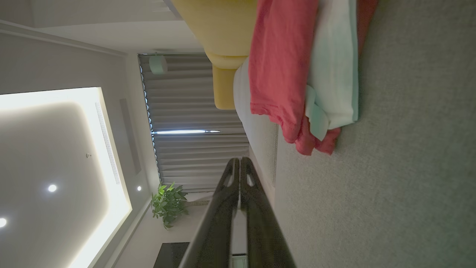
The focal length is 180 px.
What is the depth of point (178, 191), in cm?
343.9
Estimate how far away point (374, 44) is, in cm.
13.3
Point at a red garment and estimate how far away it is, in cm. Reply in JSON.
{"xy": [283, 34], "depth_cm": 16.3}
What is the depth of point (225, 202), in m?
0.074
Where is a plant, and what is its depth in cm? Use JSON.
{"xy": [169, 200], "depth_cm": 337.8}
